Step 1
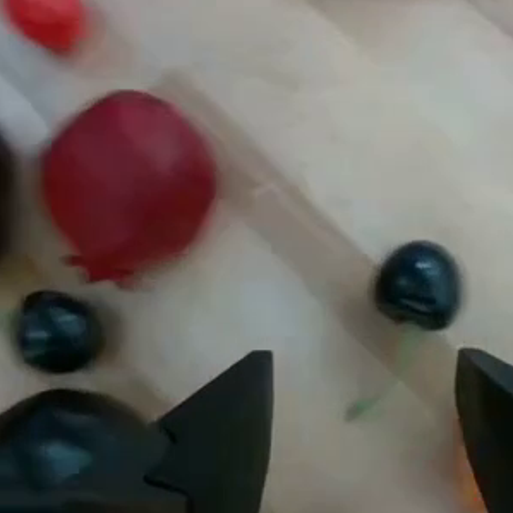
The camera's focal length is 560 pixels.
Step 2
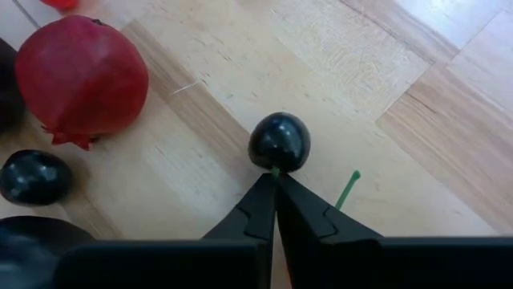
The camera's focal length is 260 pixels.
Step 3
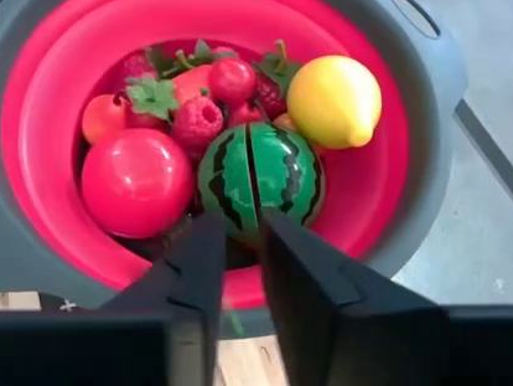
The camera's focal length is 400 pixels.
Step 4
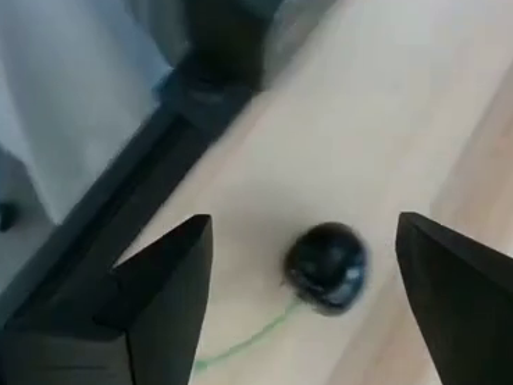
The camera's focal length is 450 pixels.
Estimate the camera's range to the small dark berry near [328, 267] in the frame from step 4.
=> about 133mm
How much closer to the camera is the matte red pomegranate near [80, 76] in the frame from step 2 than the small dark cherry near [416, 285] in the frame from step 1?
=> 55mm
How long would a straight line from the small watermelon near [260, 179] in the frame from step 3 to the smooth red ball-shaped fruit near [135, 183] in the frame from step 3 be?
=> about 56mm
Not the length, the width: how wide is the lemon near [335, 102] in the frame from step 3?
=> about 43mm
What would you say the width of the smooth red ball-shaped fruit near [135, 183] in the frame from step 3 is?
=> about 52mm
